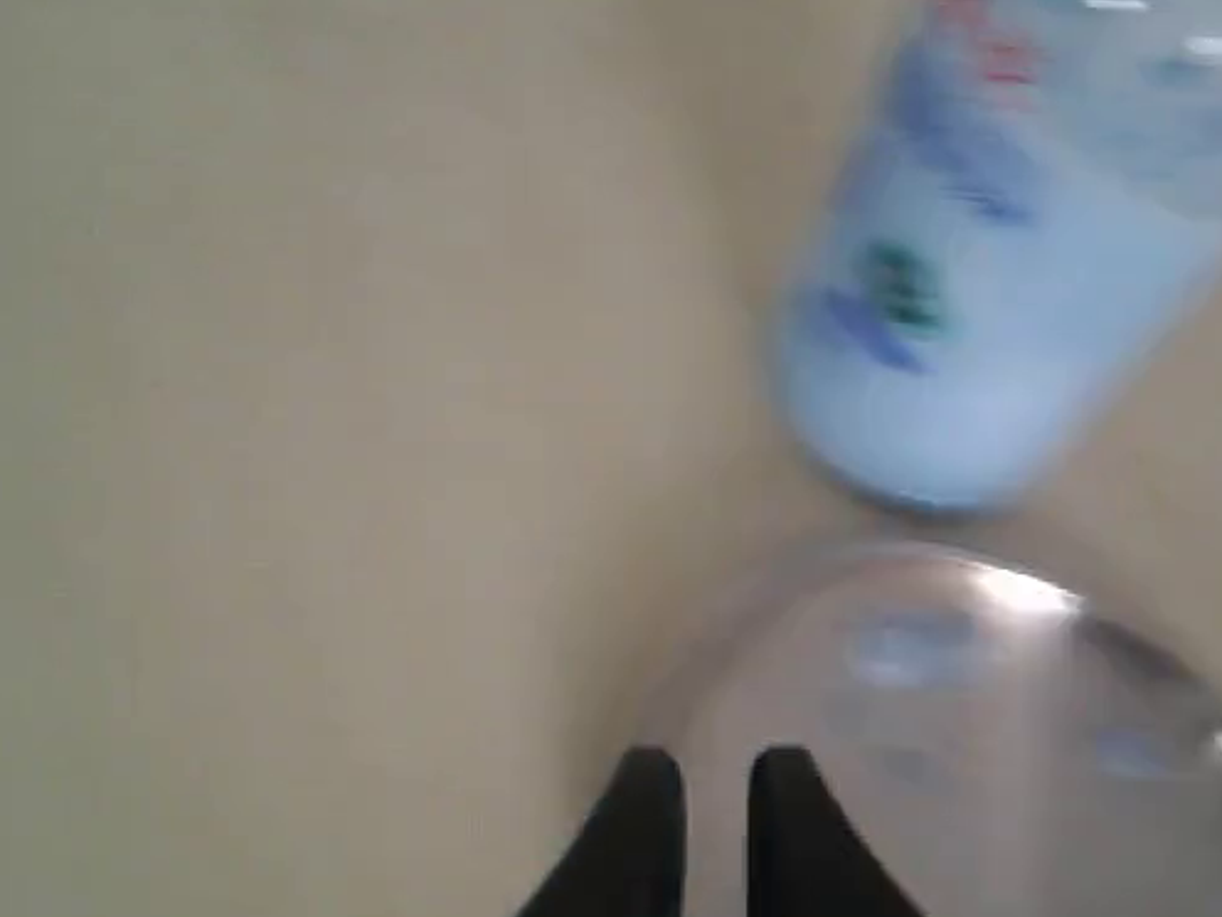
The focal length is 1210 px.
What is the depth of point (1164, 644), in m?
0.392
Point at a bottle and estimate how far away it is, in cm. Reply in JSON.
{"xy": [1082, 134], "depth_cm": 24.5}
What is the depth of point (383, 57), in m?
0.408
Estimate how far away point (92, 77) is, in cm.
36.9
